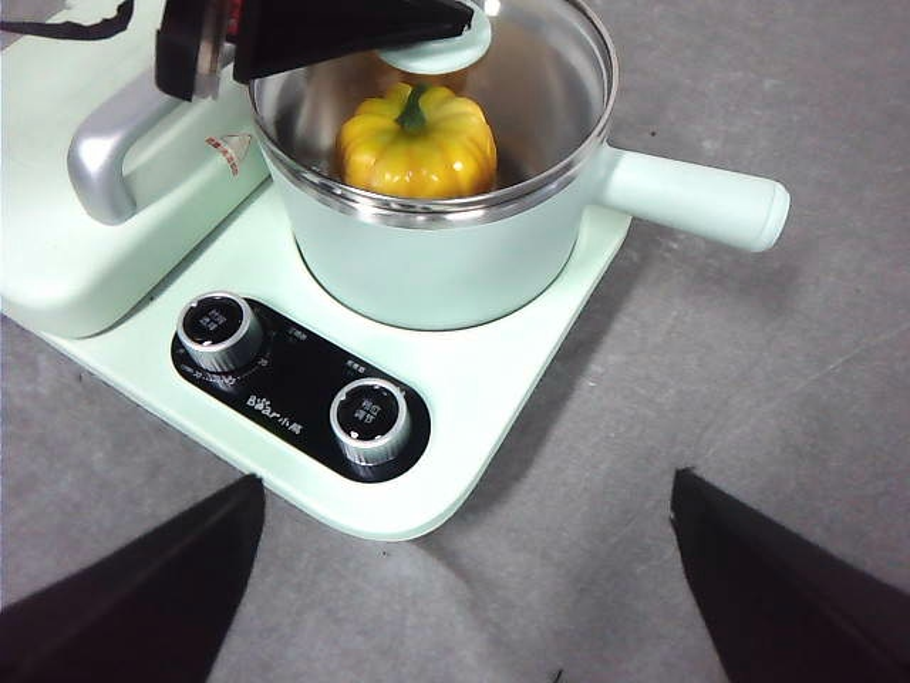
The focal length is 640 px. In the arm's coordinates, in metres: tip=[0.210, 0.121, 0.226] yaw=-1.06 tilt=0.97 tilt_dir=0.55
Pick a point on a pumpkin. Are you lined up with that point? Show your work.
Pumpkin: at (415, 140)
Where the gripper would land, going straight down: (484, 658)
Offset right in the picture ≈ -0.030 m
Offset up in the picture ≈ 0.209 m
Picture right, in the arm's axes = (cos(yaw), sin(yaw)) = (cos(-1.06), sin(-1.06)) = (0.489, -0.872)
Picture up, in the arm's axes = (-sin(yaw), cos(yaw)) = (0.872, 0.489)
Move = offset right * picture right + offset up * picture up = -0.030 * (0.489, -0.872) + 0.209 * (0.872, 0.489) = (0.168, 0.128) m
New position = tip + move = (0.210, 0.121) + (0.168, 0.128) = (0.378, 0.249) m
Length of the move = sqrt(0.168^2 + 0.128^2) = 0.211 m
Lined up (within 0.02 m)? 0.211 >= 0.02, so no
